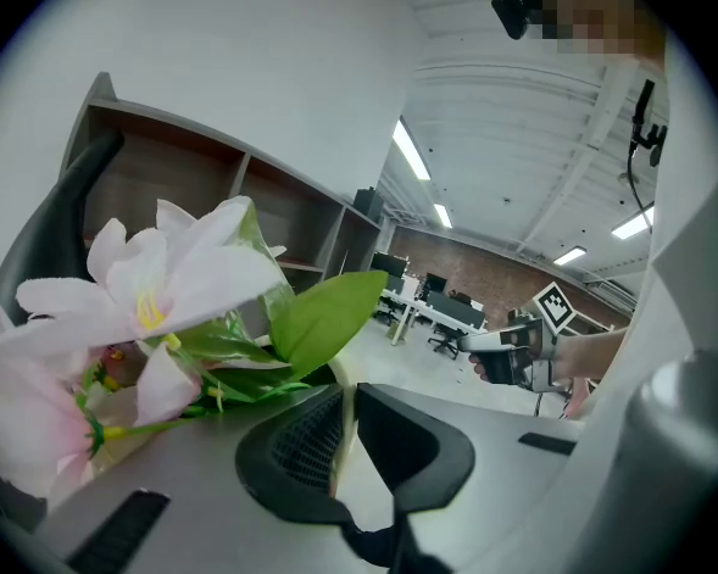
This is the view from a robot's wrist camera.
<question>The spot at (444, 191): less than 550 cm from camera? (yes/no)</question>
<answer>yes</answer>
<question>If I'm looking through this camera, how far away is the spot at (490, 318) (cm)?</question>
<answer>424.2 cm</answer>
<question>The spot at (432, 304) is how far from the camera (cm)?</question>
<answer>254.0 cm</answer>
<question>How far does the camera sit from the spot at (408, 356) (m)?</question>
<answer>2.566 m</answer>
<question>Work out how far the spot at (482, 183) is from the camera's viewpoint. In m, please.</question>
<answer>2.486 m</answer>
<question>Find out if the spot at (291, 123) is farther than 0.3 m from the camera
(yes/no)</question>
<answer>yes</answer>
